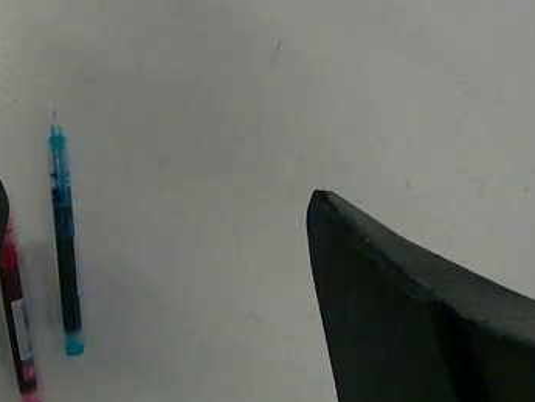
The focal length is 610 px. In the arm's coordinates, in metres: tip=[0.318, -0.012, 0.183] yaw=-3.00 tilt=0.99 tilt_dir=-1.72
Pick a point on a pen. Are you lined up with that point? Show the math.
Pen: at (56, 140)
Going straight down, the gripper lands at: (36, 177)
Error right in the picture: about 0.010 m
Error up in the picture: about 0.019 m
Picture right, in the arm's axes = (cos(yaw), sin(yaw)) = (cos(-3.00), sin(-3.00)) = (-0.990, -0.141)
Picture up, in the arm's axes = (-sin(yaw), cos(yaw)) = (0.141, -0.990)
Move = error right * picture right + error up * picture up = 0.010 * (-0.990, -0.141) + 0.019 * (0.141, -0.990) = (-0.007, -0.020) m
Goal = tip + move = (0.318, -0.012) + (-0.007, -0.020) = (0.311, -0.032) m
Distance to move = sqrt((-0.007)^2 + (-0.020)^2) = 0.021 m
Lined up (within 0.02 m)? 0.021 >= 0.02, so no
